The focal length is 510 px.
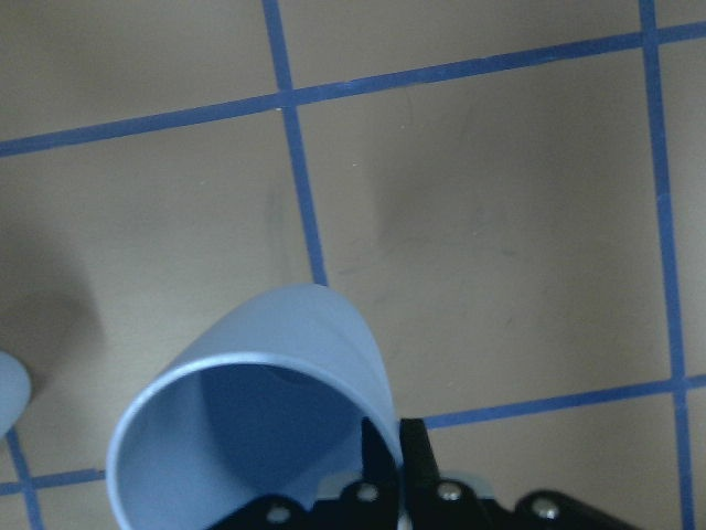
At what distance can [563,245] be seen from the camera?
1.170ft

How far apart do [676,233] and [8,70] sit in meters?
0.463

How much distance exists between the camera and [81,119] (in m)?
0.337

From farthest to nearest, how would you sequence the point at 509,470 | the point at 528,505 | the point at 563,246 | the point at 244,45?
1. the point at 509,470
2. the point at 563,246
3. the point at 244,45
4. the point at 528,505

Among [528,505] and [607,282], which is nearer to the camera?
[528,505]

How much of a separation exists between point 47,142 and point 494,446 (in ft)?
1.236

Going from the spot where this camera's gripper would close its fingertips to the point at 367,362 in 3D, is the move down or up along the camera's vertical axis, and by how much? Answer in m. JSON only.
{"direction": "up", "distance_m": 0.027}

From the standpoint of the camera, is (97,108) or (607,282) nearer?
(97,108)

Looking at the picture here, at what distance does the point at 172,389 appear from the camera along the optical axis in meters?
0.159

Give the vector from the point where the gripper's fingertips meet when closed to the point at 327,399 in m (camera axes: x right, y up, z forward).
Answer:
(-0.024, -0.001, 0.066)

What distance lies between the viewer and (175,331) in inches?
14.18

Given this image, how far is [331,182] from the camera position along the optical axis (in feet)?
1.137

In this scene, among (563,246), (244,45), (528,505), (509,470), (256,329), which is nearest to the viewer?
(528,505)

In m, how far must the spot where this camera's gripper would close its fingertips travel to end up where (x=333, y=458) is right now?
0.041

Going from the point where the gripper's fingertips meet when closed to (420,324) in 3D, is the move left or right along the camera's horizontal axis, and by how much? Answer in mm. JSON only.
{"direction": "right", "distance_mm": 35}

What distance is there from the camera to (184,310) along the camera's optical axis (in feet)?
1.175

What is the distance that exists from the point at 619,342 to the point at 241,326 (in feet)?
1.023

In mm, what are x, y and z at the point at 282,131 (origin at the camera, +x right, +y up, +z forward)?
(-48, 88, 341)

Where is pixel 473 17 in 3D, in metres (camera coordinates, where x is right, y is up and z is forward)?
(0.077, 0.161, 0.332)

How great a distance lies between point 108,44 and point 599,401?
418 millimetres

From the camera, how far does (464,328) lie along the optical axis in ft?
1.196

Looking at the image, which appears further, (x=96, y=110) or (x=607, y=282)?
(x=607, y=282)

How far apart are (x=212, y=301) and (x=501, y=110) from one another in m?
0.235

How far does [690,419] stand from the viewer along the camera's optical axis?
0.380 meters

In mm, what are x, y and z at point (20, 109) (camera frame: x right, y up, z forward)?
(-220, 102, 335)

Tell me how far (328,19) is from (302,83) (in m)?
0.043

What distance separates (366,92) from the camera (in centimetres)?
33.8
